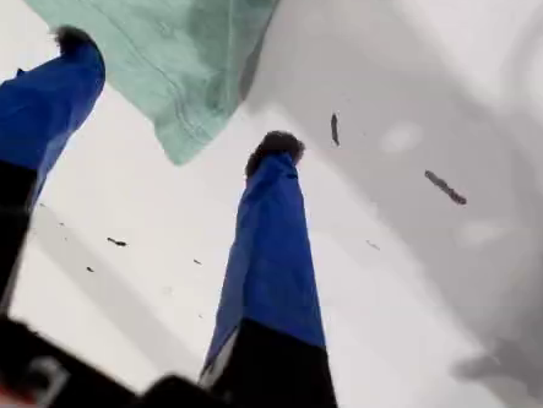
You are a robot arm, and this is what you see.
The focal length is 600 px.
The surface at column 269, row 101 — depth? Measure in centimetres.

21 centimetres

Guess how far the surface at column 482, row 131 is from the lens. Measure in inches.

7 inches

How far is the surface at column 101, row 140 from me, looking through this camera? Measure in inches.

10 inches

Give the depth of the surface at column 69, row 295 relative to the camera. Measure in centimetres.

33 centimetres

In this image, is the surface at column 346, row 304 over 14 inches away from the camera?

no

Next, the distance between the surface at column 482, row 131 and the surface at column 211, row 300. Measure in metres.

0.15 metres

